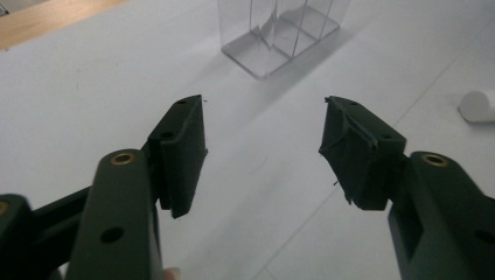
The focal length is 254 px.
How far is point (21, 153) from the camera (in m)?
0.183
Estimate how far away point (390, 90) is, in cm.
22.8
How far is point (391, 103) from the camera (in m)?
0.220
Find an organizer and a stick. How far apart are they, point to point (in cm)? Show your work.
Organizer: pixel (280, 30), depth ≈ 20.1 cm
Stick: pixel (479, 105), depth ≈ 20.0 cm
Offset across the image ≈ 16.9 cm
Depth offset = 20.1 - 20.0 = 0.1 cm
Total distance = sqrt(offset across the image^2 + depth offset^2) = sqrt(16.9^2 + 0.1^2) = 16.9 cm
